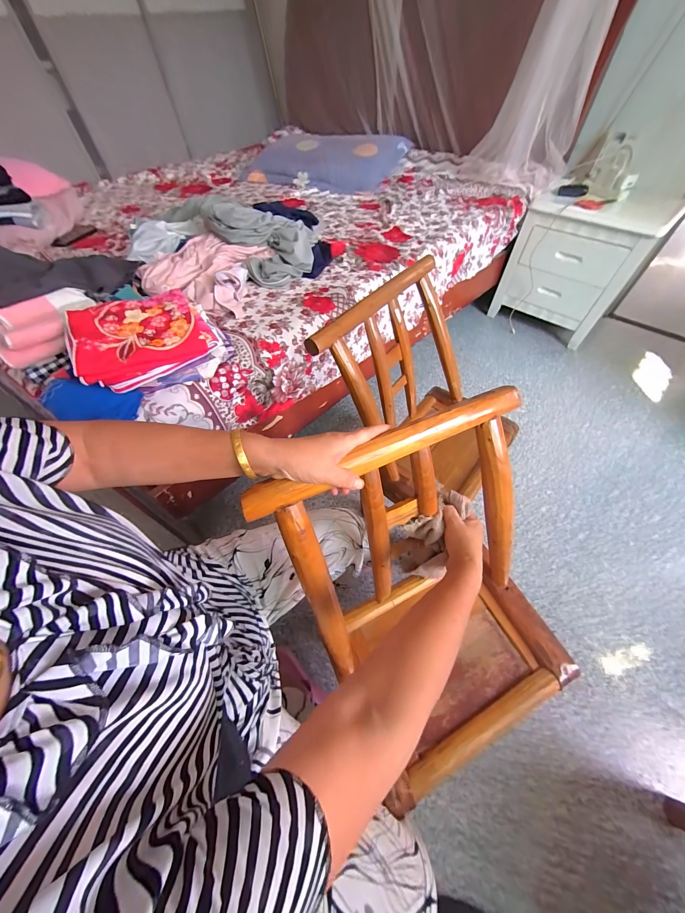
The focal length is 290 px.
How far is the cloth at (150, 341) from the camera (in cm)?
56.6
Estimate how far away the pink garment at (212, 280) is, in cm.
80.5
